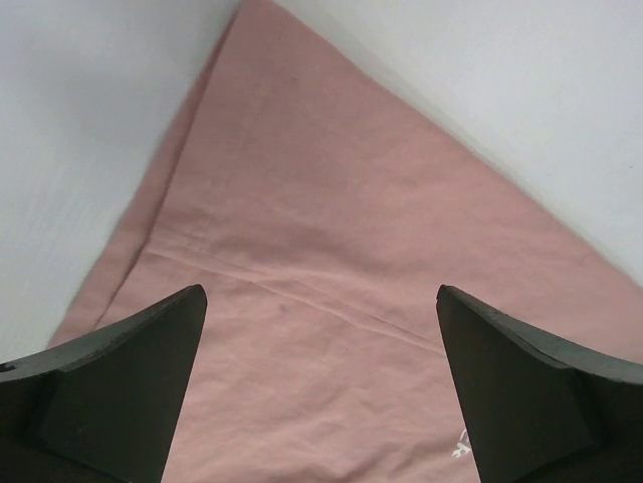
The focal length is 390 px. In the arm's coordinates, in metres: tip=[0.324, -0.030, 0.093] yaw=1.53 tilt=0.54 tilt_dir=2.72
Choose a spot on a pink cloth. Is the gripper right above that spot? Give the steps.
Pink cloth: at (299, 193)
Where the gripper would land: (284, 220)
Gap right in the picture: about 0.009 m
Gap up in the picture: about 0.014 m
Picture right, in the arm's axes = (cos(yaw), sin(yaw)) = (cos(1.53), sin(1.53)) = (0.041, 0.999)
Picture up, in the arm's axes = (-sin(yaw), cos(yaw)) = (-0.999, 0.041)
Move = gap right * picture right + gap up * picture up = 0.009 * (0.041, 0.999) + 0.014 * (-0.999, 0.041) = (-0.014, 0.010) m
Goal = tip + move = (0.324, -0.030) + (-0.014, 0.010) = (0.310, -0.020) m
Length of the move = sqrt((-0.014)^2 + 0.010^2) = 0.017 m
Lined up (within 0.02 m)? 0.017 < 0.02, so yes
